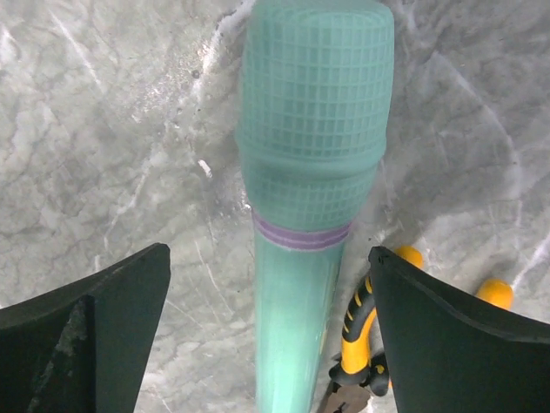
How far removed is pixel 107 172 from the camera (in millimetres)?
164

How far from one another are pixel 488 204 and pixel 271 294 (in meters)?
0.092

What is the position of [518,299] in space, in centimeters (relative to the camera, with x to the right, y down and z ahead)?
(11.2, 4.2, 16.9)

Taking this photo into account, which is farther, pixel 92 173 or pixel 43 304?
pixel 92 173

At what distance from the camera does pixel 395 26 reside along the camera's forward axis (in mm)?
117

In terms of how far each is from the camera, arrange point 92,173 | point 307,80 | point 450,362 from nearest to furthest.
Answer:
point 450,362 → point 307,80 → point 92,173

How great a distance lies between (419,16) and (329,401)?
0.201m

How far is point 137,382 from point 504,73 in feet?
0.501

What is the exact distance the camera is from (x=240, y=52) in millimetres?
129

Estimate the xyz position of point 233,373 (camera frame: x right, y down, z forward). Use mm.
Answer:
(-25, 103, 234)

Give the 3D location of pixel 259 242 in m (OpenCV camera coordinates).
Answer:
(-0.005, 0.013, 0.135)

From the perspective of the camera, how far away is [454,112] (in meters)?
0.129

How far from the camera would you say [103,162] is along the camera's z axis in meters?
0.162

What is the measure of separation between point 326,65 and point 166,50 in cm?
6.5

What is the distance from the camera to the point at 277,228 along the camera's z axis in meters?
0.124

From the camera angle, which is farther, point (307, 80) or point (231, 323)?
point (231, 323)

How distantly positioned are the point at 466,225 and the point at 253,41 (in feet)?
0.364

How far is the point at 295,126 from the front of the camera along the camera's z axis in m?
0.103

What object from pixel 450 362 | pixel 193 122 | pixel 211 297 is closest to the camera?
pixel 450 362

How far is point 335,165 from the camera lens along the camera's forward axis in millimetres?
108

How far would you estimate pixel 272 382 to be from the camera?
17.6cm

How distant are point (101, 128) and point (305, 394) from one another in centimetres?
15.2

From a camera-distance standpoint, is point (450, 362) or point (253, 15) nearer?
point (450, 362)
